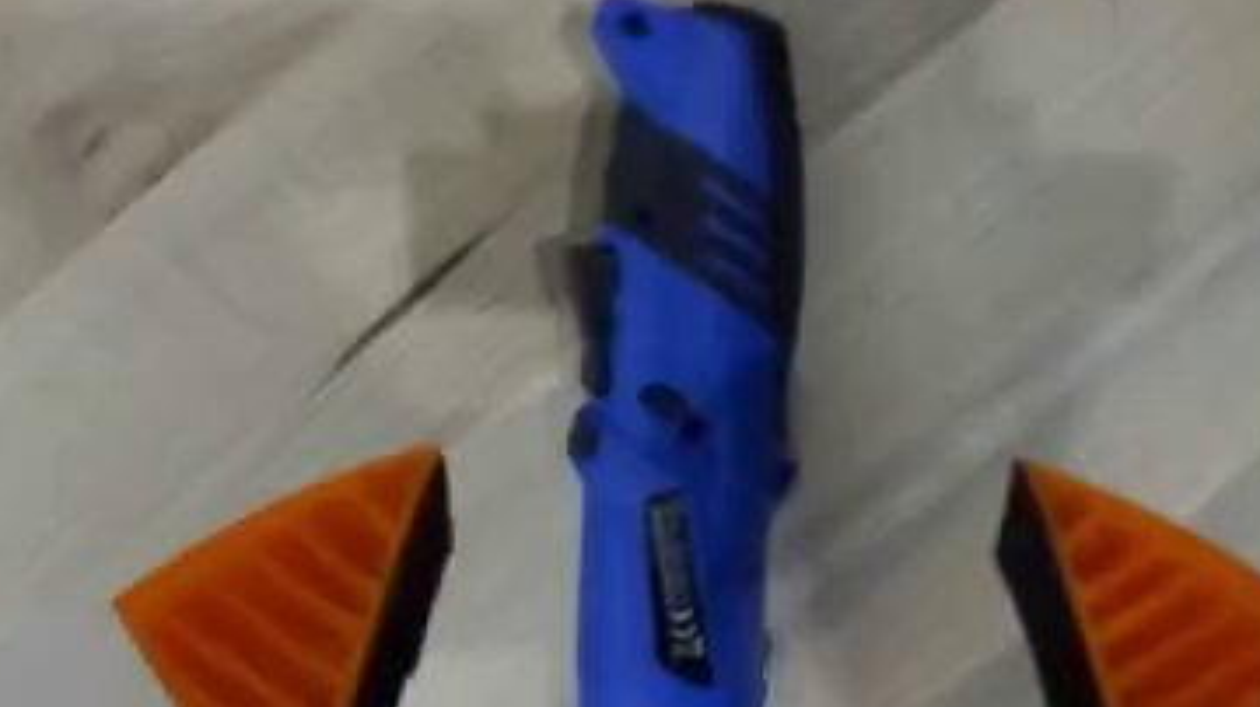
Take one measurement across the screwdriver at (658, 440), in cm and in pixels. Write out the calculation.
Physical size ≈ 5.1 cm
Opposite edges: (570, 436), (790, 446)
Size in pixels = sqrt((790 - 570)^2 + (446 - 436)^2) = 220 px
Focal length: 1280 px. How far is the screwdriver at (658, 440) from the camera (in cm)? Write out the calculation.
Depth = focal length * physical size / size in pixels = 1280 * 5.1 / 220 = 29.7 cm
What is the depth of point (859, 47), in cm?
29.4
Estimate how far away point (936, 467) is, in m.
0.332
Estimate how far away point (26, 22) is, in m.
0.282
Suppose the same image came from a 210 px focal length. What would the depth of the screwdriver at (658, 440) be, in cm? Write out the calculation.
Depth = focal length * physical size / size in pixels = 210 * 5.1 / 220 = 4.9 cm
